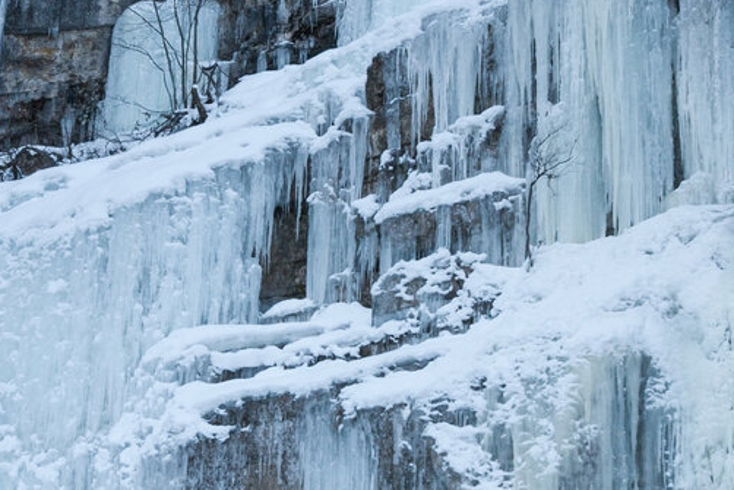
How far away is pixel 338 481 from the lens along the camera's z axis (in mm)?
7206

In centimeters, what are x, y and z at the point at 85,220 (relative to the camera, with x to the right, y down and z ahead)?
(-202, -17, 891)

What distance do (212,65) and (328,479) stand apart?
7422 mm

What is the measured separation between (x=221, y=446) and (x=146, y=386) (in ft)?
2.60

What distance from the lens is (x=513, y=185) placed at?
7779mm

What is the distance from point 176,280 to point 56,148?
610 centimetres

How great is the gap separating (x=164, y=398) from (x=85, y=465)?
697 millimetres

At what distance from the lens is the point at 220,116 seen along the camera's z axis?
971 centimetres

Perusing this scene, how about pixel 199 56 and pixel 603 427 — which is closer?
pixel 603 427

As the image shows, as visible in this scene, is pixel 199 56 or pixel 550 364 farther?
pixel 199 56

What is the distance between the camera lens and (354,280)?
8.17 meters

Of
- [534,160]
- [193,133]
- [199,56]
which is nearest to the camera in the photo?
[534,160]

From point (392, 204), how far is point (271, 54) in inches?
225

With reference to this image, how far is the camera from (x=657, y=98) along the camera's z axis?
24.7 feet

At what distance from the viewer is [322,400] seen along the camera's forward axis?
7422mm

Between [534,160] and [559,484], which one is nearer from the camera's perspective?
[559,484]

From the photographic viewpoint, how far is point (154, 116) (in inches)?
528

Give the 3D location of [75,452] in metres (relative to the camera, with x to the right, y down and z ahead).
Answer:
(-1.93, 1.37, 8.06)

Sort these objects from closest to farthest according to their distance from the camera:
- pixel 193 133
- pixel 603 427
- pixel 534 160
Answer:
pixel 603 427, pixel 534 160, pixel 193 133

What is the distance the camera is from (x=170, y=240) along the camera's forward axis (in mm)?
8620

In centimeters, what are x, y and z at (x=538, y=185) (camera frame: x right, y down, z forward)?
(105, -36, 769)

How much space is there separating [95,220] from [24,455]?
69.6 inches

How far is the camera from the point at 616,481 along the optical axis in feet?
21.2
